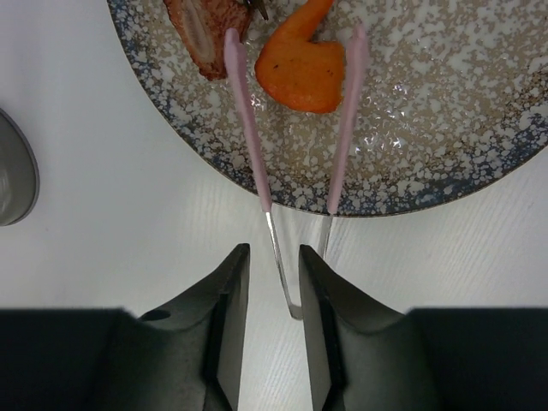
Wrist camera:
Looking at the image, is the speckled plate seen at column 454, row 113 situated on the gripper's left or right?
right

Camera-to-speckled plate range (centimetres)? Number only.
19.0

